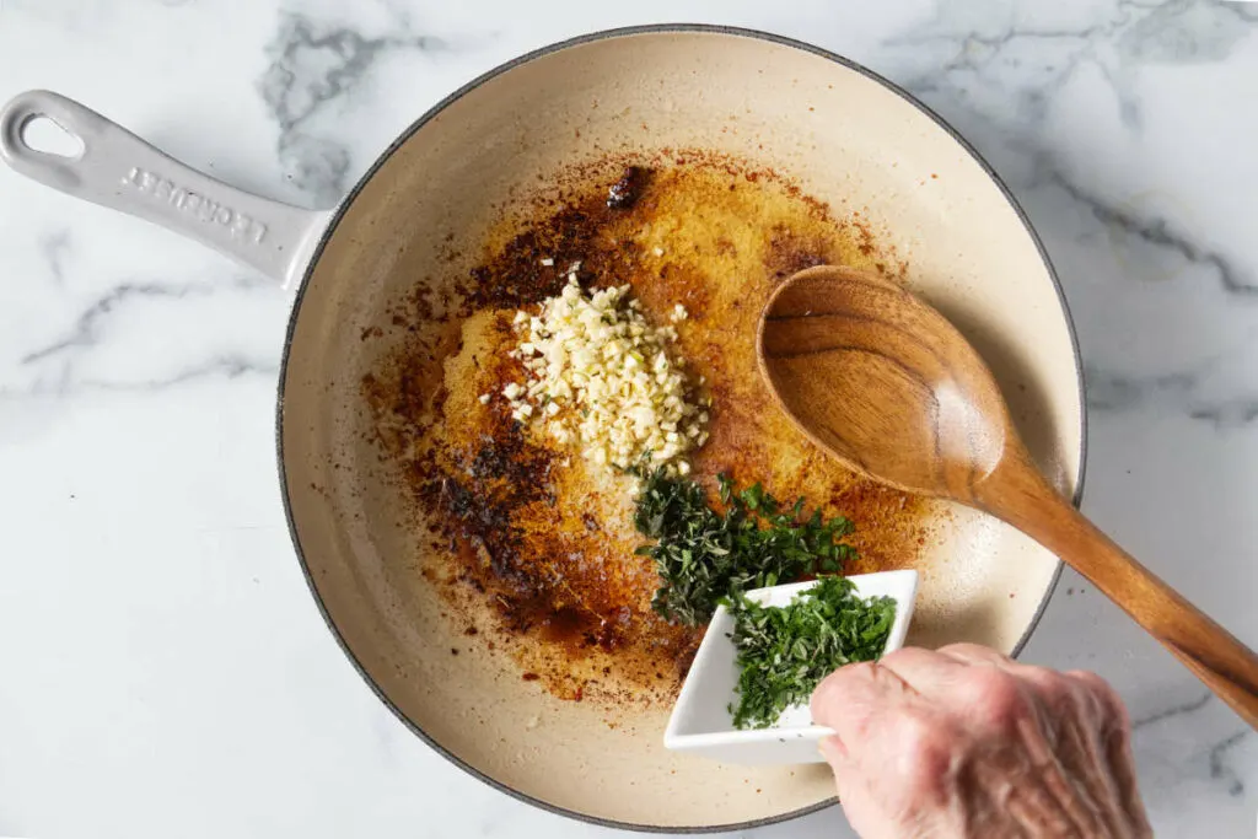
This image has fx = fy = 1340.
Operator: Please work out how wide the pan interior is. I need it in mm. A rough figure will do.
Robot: Approximately 278 millimeters.
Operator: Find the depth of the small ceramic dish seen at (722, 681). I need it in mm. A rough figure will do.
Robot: Approximately 445 millimeters.
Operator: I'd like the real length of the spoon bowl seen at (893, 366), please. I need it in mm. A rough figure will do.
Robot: Approximately 96 millimeters.
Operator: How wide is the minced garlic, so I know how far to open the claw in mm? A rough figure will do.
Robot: Approximately 63 millimeters.
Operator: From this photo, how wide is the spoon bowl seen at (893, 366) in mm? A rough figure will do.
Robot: Approximately 60 millimeters.
